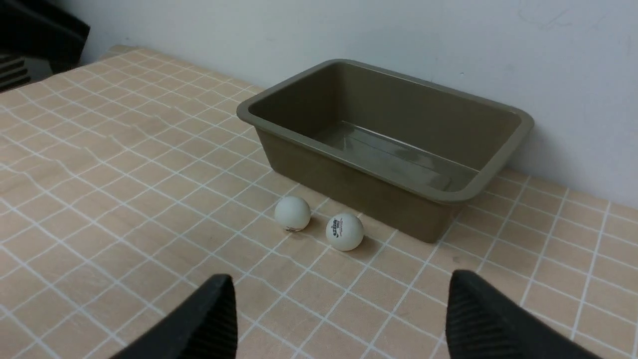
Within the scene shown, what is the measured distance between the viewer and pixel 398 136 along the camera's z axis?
0.663m

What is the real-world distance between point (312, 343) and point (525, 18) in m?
0.424

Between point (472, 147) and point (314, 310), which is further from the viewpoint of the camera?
point (472, 147)

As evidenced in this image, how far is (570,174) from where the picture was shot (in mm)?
581

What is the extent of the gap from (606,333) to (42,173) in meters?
0.664

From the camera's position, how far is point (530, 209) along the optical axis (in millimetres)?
550

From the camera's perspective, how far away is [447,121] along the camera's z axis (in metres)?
0.609

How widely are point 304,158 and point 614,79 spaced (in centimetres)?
35.4

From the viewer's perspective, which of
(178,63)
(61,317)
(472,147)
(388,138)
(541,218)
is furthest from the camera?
(178,63)

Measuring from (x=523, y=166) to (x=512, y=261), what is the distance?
18.5 cm

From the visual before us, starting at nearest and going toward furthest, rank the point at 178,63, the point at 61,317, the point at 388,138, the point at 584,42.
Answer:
the point at 61,317
the point at 584,42
the point at 388,138
the point at 178,63

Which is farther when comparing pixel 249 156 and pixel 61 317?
pixel 249 156

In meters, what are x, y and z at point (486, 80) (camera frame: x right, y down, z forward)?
(0.202, -0.138, 0.580)

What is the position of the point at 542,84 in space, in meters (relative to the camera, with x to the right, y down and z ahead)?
(0.256, -0.124, 0.545)

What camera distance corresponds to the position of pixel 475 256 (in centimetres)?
48.3

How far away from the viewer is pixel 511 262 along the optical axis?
477 millimetres

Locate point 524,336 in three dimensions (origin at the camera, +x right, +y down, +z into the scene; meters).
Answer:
(0.035, 0.027, 0.082)

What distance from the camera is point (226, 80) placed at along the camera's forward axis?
850 mm

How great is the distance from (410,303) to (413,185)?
0.370 feet

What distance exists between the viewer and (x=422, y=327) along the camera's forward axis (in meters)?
0.407

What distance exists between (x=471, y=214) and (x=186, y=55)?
2.131 feet

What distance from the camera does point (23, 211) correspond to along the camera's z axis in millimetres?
529

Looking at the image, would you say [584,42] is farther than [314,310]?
Yes
